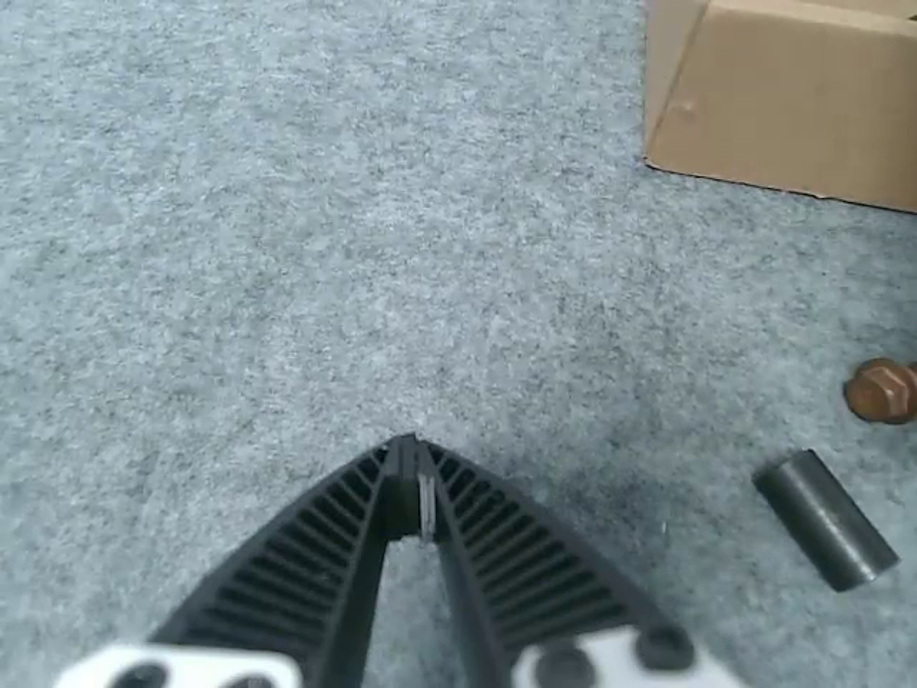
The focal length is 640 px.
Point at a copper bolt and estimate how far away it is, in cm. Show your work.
Pixel: (880, 393)
Endpoints: (880, 359), (880, 420)
Size in pixels = 420 − 359 = 61 px
Physical size ≈ 1.8 cm
Depth = focal length × physical size ÷ size in pixels = 640 × 1.8 ÷ 61 = 18.9 cm
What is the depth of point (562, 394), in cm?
20.0
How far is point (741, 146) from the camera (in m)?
0.234
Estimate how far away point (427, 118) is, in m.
0.258
